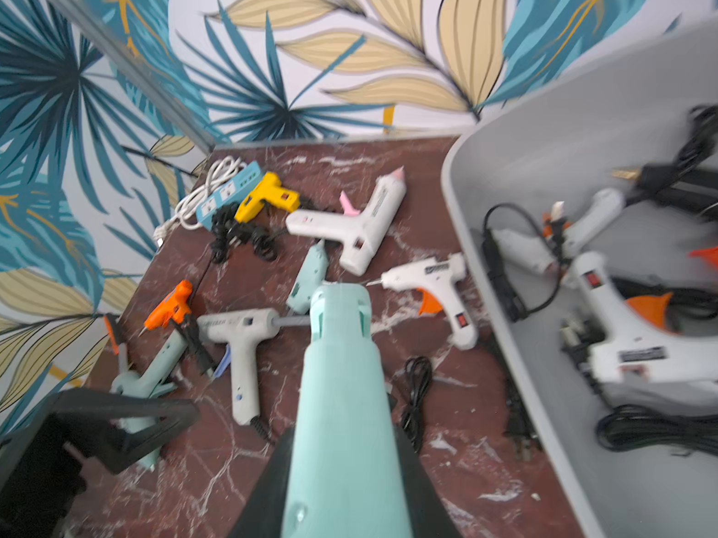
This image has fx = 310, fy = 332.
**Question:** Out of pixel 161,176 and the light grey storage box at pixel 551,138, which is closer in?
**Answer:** light grey storage box at pixel 551,138

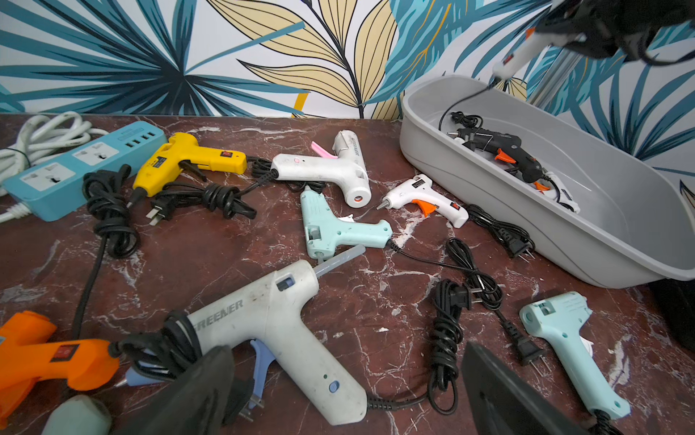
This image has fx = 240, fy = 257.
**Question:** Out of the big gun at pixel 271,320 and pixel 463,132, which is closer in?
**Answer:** big gun at pixel 271,320

